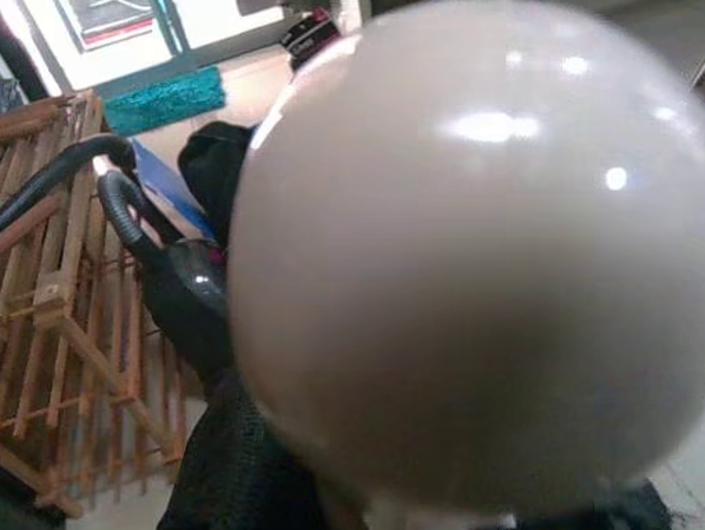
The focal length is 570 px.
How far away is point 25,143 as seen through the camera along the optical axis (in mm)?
950

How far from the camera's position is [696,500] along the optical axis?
0.81 metres

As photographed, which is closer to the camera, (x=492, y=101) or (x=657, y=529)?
(x=492, y=101)

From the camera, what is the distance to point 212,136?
1.01 meters

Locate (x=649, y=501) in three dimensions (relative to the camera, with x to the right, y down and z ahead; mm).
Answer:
(36, 28, 69)

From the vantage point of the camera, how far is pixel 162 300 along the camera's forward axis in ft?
2.93

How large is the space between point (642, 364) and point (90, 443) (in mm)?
1115

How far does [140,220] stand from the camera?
926 mm

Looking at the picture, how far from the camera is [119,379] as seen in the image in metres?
0.74

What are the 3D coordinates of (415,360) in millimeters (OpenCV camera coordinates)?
(5, 7, 44)

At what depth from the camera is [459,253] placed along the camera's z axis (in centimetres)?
4.1

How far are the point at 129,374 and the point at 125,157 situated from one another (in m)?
0.39

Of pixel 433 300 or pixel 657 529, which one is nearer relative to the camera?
pixel 433 300

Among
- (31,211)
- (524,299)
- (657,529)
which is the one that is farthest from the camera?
(31,211)

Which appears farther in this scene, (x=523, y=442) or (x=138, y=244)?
(x=138, y=244)

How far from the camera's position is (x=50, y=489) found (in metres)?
0.87

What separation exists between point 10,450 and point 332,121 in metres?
0.97

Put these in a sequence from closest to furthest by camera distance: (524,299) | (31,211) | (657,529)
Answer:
(524,299)
(657,529)
(31,211)

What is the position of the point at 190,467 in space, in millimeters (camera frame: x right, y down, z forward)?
(-23, 29, 80)

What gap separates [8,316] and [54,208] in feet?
0.63

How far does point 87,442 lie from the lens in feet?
3.26

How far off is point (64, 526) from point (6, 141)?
0.66 m

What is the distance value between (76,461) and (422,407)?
1.11 meters
